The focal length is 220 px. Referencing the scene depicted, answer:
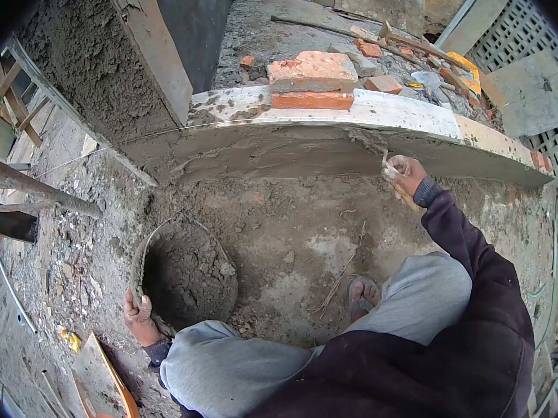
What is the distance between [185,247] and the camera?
49.8 centimetres

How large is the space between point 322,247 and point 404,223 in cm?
31.3

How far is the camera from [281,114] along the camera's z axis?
1.280ft

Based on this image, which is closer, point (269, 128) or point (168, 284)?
point (269, 128)

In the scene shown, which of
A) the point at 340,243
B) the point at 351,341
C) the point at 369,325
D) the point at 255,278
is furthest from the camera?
the point at 340,243

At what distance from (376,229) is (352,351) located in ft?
1.499

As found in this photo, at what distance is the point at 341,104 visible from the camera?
0.378 m

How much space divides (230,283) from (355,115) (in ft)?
1.531

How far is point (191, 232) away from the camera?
0.463 m

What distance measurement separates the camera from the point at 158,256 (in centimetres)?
47.2

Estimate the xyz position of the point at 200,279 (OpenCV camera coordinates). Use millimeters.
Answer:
(-192, 168, 481)

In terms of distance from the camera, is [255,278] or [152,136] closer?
[152,136]

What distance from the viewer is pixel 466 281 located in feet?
0.691

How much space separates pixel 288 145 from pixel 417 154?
0.371m

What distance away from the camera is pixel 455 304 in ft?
0.685

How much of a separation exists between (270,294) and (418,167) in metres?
0.483

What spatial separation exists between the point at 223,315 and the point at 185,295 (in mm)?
110

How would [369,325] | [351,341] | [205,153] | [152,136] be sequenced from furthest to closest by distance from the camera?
[205,153]
[152,136]
[369,325]
[351,341]

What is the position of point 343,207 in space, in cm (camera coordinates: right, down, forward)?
(19.8, -0.8, 64.9)

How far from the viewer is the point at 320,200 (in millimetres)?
647

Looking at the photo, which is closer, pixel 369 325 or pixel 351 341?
pixel 351 341

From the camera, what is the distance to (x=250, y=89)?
0.402 metres

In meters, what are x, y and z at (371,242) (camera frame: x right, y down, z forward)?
(0.294, 0.102, 0.641)
